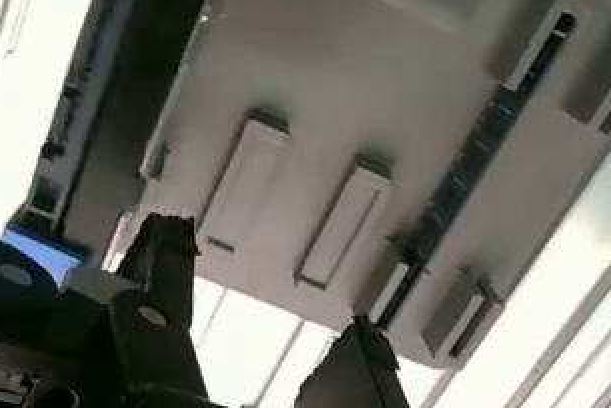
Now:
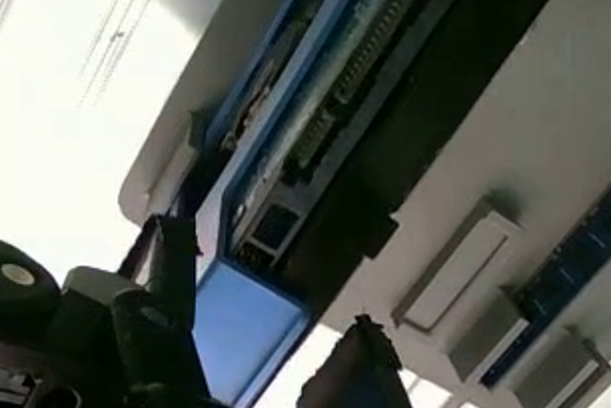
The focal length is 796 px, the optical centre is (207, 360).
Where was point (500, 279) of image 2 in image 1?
[385, 230]
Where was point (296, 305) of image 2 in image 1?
[79, 254]
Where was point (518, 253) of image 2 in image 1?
[397, 204]
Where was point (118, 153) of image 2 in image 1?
[24, 156]
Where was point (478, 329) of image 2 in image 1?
[374, 279]
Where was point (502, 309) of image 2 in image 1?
[390, 257]
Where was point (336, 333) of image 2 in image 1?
[247, 297]
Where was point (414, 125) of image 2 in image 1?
[137, 94]
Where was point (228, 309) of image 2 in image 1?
hidden
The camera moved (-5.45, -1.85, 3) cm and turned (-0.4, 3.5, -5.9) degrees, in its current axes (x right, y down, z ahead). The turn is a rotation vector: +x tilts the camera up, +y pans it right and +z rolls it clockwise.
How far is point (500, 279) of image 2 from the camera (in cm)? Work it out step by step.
Same point in image 1: (385, 230)
Lens distortion: small
Without the rotation = (385, 230) rotated by (0.4, -3.5, 5.9) degrees = (347, 242)
Disparity in x = 347 - 500 = -153 px
Pixels from centre = 347 - 207 = 140 px
Depth = (focal length * move right - pixels from centre * move ahead) / disparity = (796 * (-5.45) - 140 * 3) / (-153) = (-4338.2 - 420) / (-153) = -4758.2 / (-153) = 31.1 cm
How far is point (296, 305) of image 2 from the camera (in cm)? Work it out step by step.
Same point in image 1: (79, 254)
Lens distortion: small
Without the rotation = (79, 254) rotated by (0.4, -3.5, 5.9) degrees = (41, 232)
Disparity in x = 41 - 296 = -255 px
Pixels from centre = 41 - 207 = -166 px
Depth = (focal length * move right - pixels from centre * move ahead) / disparity = (796 * (-5.45) - (-166) * 3) / (-255) = (-4338.2 - (-498)) / (-255) = -3840.2 / (-255) = 15.1 cm
